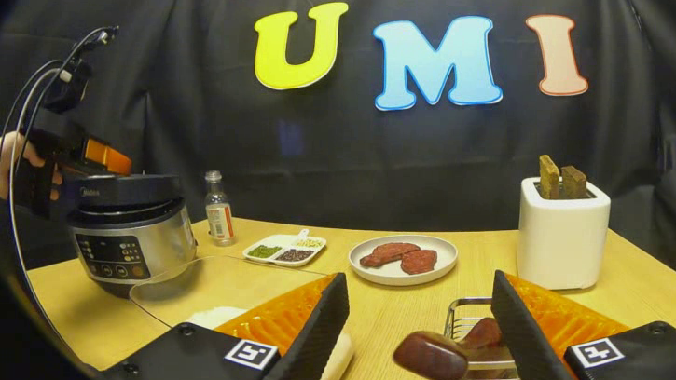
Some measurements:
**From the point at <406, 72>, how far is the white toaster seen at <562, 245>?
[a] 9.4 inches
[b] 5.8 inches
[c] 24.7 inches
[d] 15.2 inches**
c

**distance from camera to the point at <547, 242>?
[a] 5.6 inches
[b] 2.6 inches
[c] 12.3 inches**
c

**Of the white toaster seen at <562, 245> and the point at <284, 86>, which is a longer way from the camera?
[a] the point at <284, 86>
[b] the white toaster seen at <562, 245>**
a

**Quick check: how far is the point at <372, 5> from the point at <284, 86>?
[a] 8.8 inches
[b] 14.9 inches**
b

